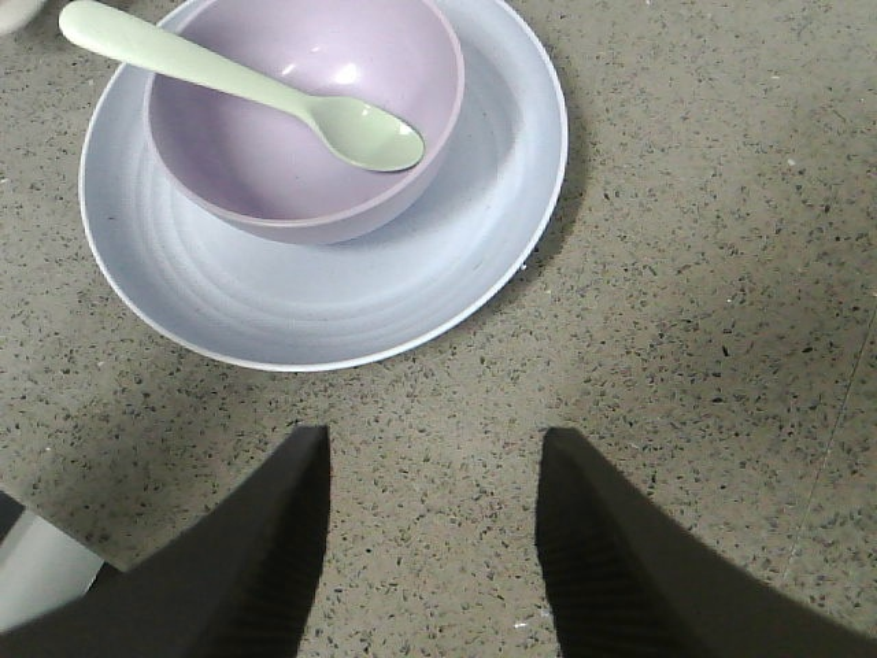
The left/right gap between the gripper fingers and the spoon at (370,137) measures 0.031 m to the left.
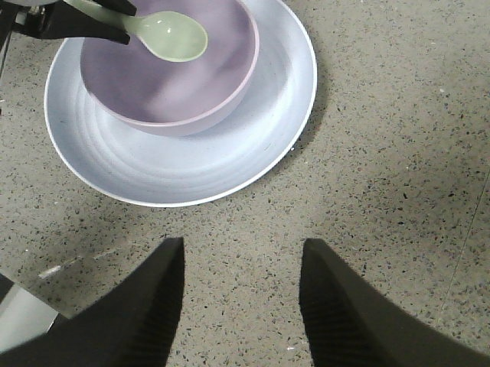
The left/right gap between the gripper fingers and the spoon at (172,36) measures 0.053 m to the left.
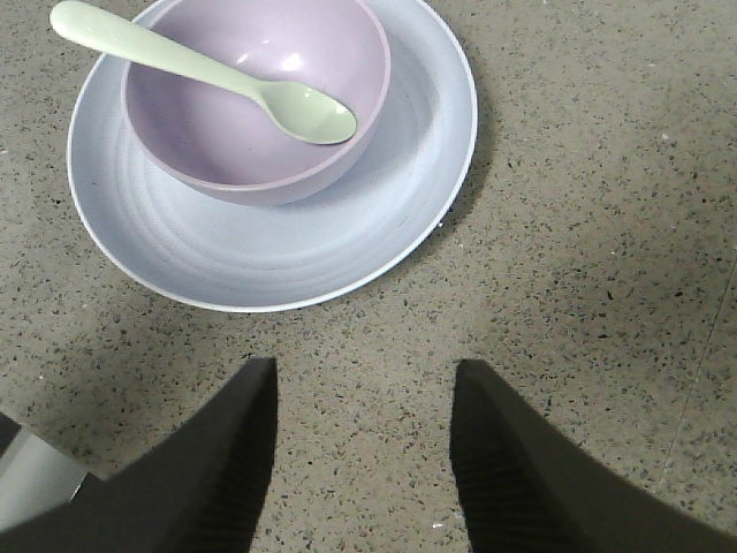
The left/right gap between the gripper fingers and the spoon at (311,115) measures 0.031 m to the left.
